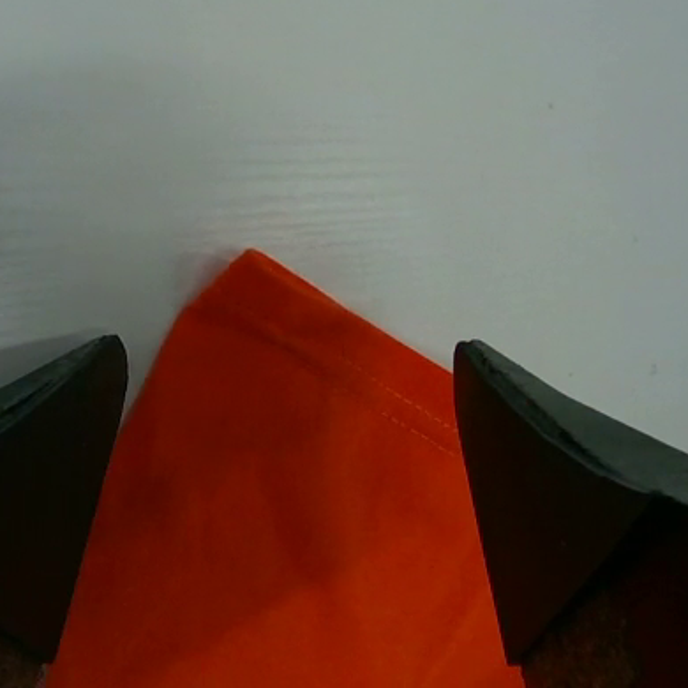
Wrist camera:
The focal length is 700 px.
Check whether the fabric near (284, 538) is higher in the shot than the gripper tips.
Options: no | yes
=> no
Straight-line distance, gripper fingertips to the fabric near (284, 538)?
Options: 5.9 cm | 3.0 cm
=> 5.9 cm
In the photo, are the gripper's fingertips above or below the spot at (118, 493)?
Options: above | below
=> above
